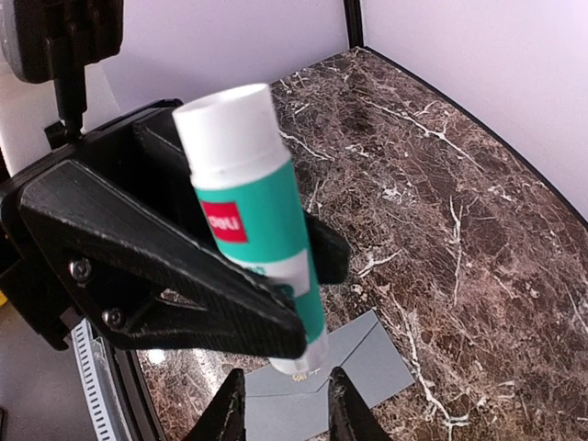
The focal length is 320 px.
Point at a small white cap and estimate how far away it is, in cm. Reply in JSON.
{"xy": [313, 358], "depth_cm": 8.0}
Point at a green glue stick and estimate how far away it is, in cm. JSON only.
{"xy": [243, 178], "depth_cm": 5.2}
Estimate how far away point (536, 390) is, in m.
0.269
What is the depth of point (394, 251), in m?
0.415
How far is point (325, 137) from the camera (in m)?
0.552
